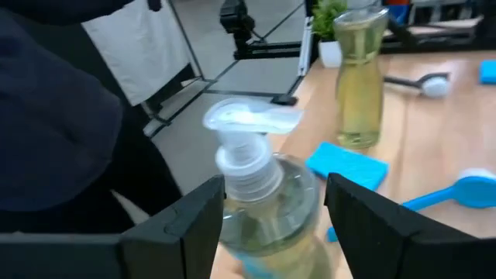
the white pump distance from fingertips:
3.1 centimeters
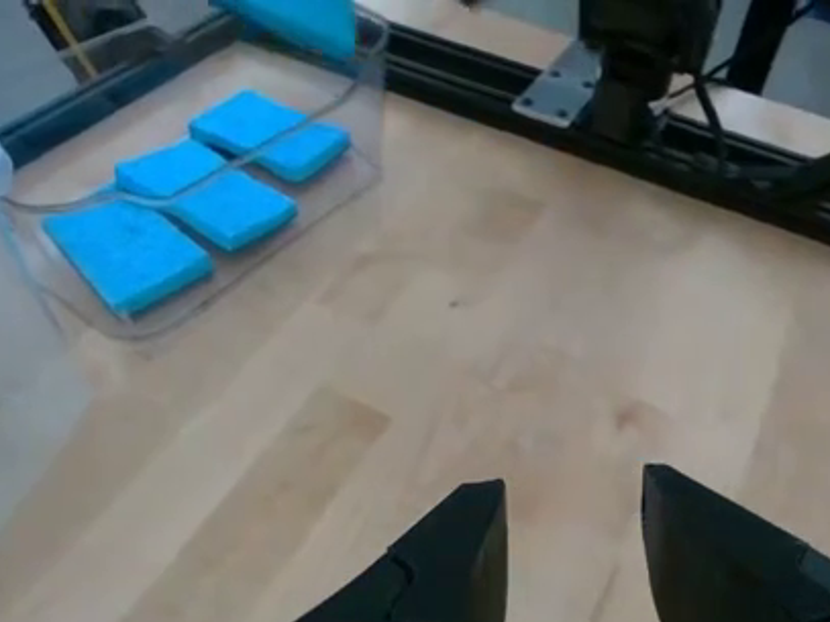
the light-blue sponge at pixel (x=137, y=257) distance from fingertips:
38.5 centimeters
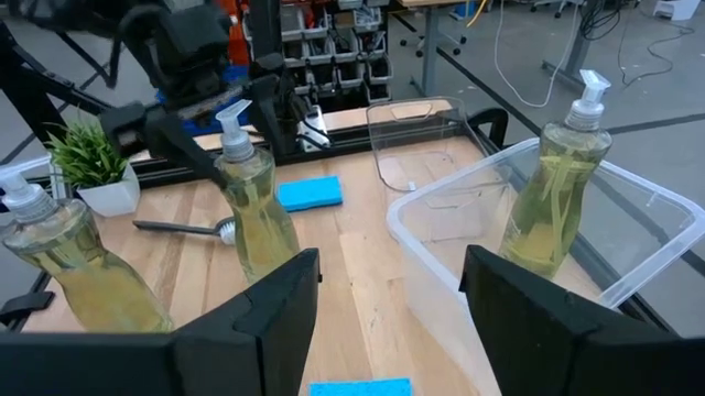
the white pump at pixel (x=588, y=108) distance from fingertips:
30.3 centimeters
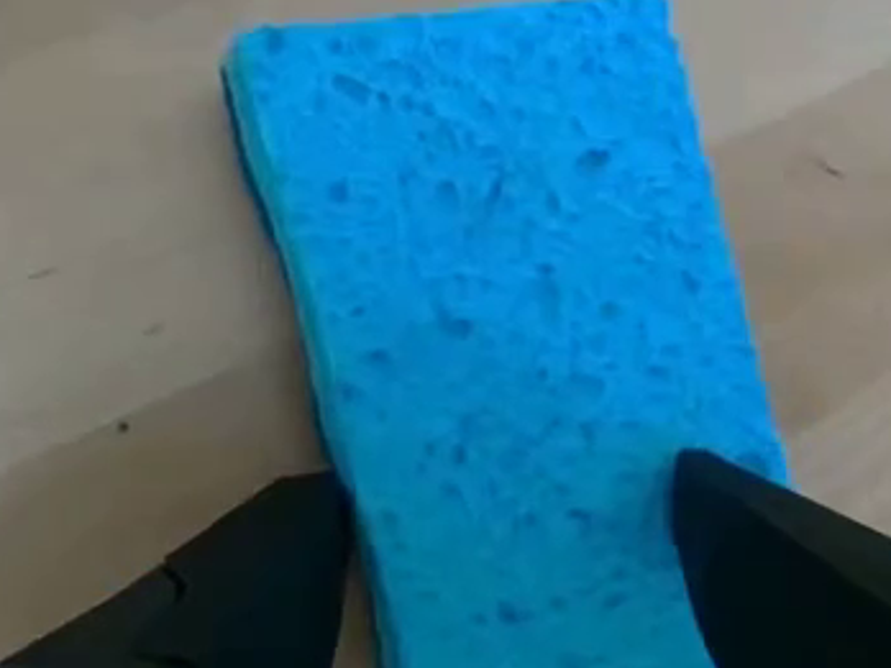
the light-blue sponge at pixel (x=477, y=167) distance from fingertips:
4.1 centimeters
